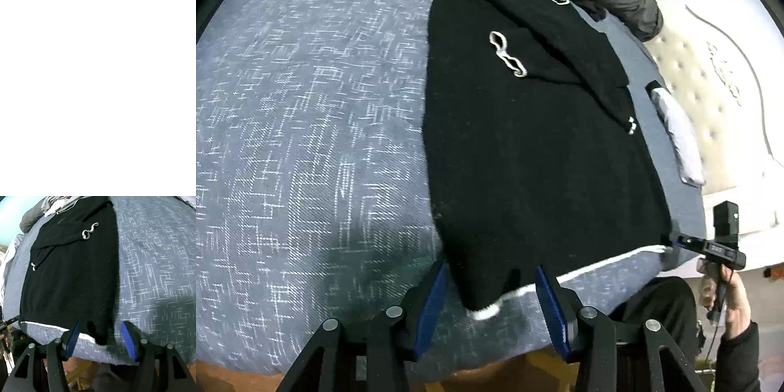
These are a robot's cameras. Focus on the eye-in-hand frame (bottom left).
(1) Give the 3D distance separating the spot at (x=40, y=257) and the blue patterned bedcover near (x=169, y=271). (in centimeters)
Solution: 41.1
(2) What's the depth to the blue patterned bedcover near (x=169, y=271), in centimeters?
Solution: 9.6
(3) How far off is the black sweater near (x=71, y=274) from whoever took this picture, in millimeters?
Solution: 193
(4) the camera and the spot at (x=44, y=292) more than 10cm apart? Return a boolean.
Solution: true
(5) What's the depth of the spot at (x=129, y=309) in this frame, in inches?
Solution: 4.5
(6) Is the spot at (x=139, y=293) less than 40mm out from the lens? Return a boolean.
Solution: false
